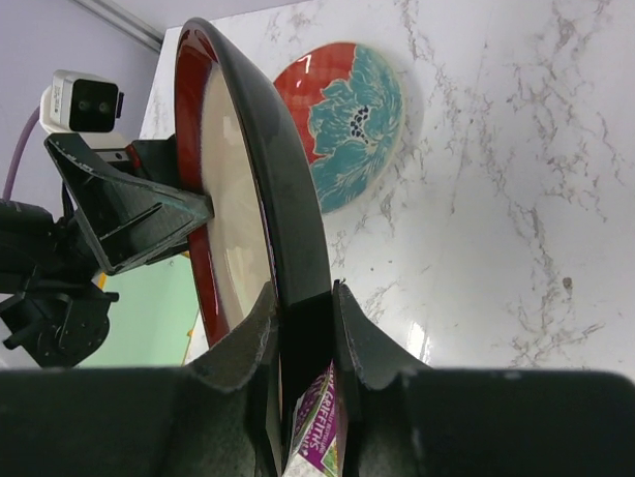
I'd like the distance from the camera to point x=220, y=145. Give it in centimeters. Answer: approximately 20.7 centimeters
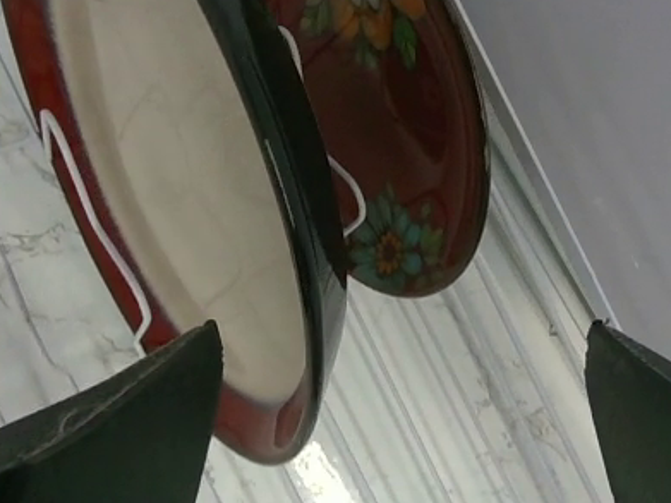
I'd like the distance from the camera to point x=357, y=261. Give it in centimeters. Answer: approximately 30.6 centimeters
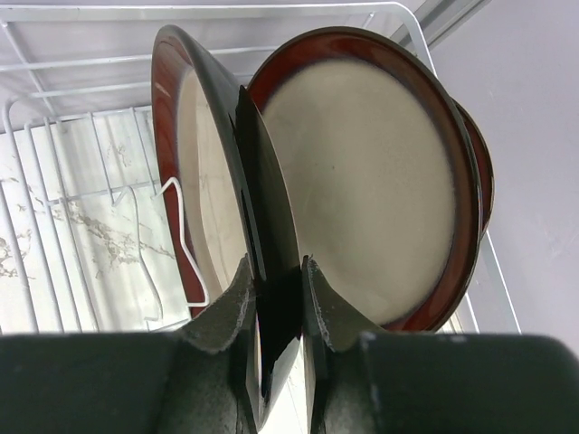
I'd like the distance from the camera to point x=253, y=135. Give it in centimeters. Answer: approximately 12.4 centimeters
